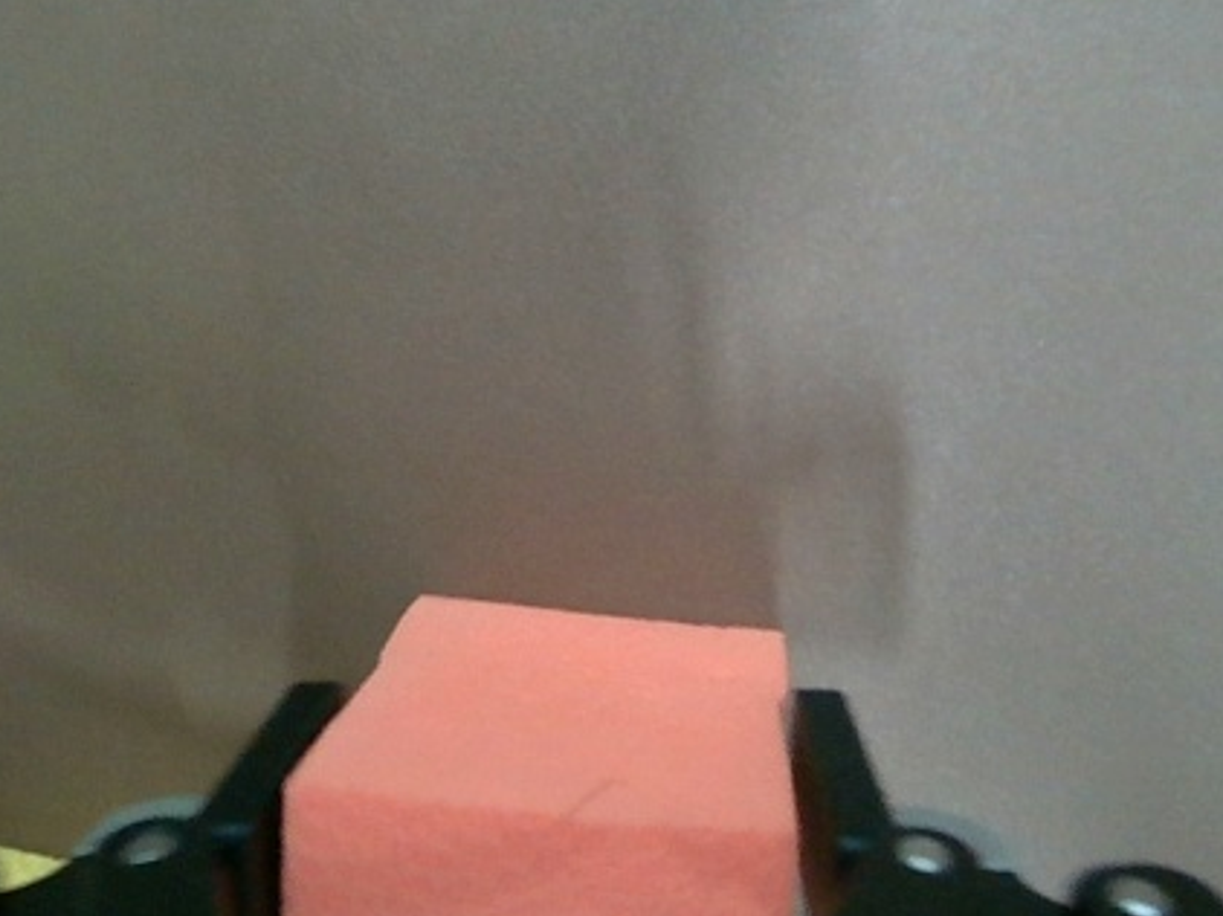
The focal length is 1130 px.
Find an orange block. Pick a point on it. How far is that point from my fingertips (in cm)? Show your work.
Where the fingertips would meet: pixel (567, 776), depth: about 16.4 cm
Orange block: pixel (543, 830), depth: about 12.0 cm
Forward = object depth - fingertip depth = 12.0 - 16.4 = -4.4 cm
Right of the fingertips: about 0.0 cm
Down from the fingertips: about -1.1 cm
Straight-line distance = sqrt(forward^2 + right^2 + down^2) = sqrt((-4.4)^2 + 0.0^2 + (-1.1)^2) = 4.5 cm
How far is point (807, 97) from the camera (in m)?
0.168
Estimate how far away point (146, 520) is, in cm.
18.2
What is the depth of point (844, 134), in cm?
16.8
